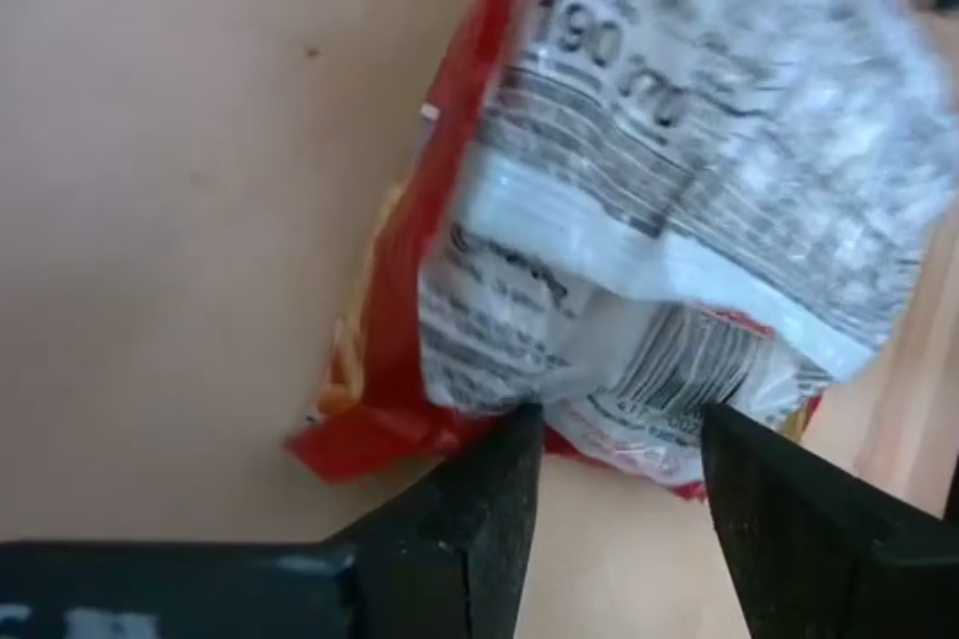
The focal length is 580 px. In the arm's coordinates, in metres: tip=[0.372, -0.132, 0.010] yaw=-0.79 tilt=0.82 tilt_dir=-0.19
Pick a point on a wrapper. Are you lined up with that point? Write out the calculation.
Wrapper: pixel (622, 426)
Going straight down, the gripper lands at: (617, 425)
Error right in the image ~ -0.004 m
Error up in the image ~ 0.001 m
Image right, in the arm's axes = (cos(yaw), sin(yaw)) = (cos(-0.79), sin(-0.79)) = (0.704, -0.710)
Image up, in the arm's axes = (-sin(yaw), cos(yaw)) = (0.710, 0.704)
Move = error right * image right + error up * image up = -0.004 * (0.704, -0.710) + 0.001 * (0.710, 0.704) = (-0.002, 0.004) m
Goal = tip + move = (0.372, -0.132) + (-0.002, 0.004) = (0.370, -0.128) m
Distance to move = sqrt((-0.002)**2 + 0.004**2) = 0.004 m
Lined up (within 0.02 m)? 0.004 < 0.02, so yes
